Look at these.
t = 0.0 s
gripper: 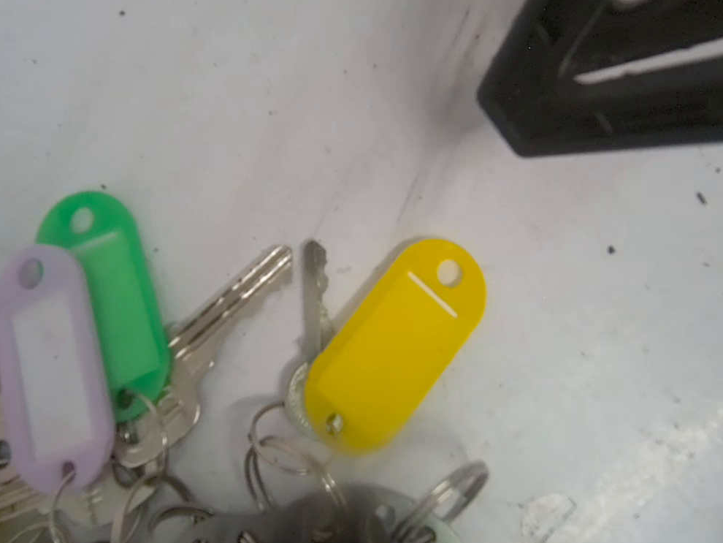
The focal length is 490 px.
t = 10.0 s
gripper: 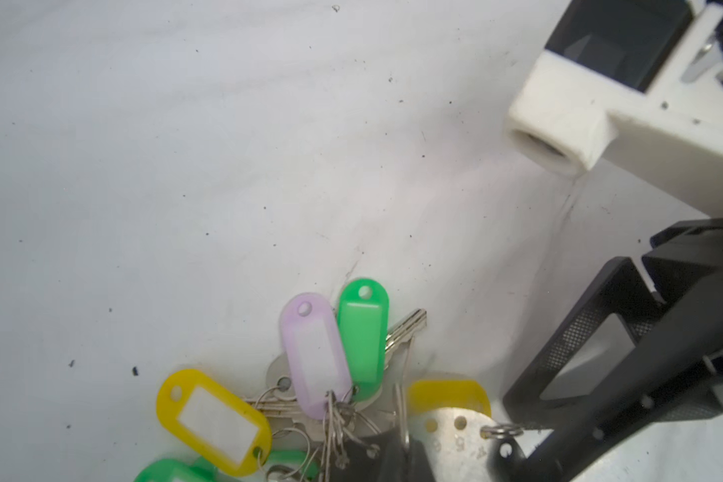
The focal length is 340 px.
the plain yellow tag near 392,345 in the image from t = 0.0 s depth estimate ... 10.5 centimeters
